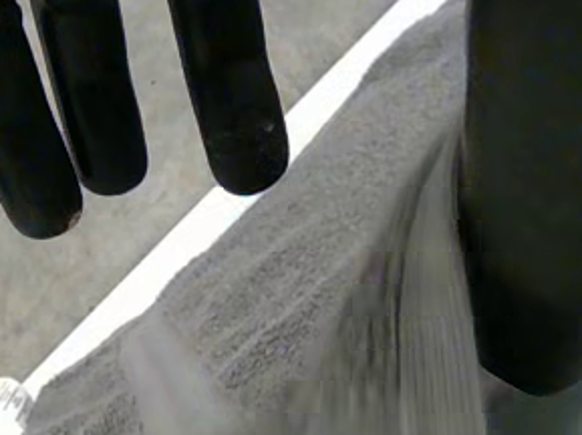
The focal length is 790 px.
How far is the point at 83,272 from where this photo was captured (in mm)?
561

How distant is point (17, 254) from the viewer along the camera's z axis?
542mm

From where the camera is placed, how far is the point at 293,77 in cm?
63.3

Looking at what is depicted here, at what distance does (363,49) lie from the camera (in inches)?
24.80

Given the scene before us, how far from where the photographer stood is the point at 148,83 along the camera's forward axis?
0.584 metres

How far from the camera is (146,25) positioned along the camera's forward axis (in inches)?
22.94

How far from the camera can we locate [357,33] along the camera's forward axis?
656mm
